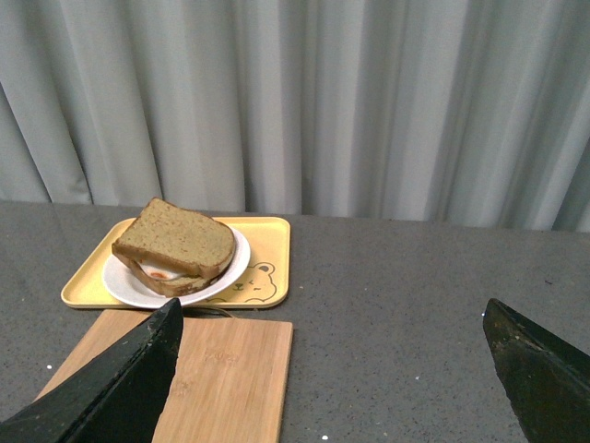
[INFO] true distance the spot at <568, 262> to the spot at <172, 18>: 722 mm
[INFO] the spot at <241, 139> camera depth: 689 mm
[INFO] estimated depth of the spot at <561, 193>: 646 mm
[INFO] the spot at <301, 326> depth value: 462 mm
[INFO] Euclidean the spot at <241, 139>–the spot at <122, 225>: 270 mm
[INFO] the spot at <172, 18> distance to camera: 545 mm
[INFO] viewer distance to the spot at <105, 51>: 567 mm
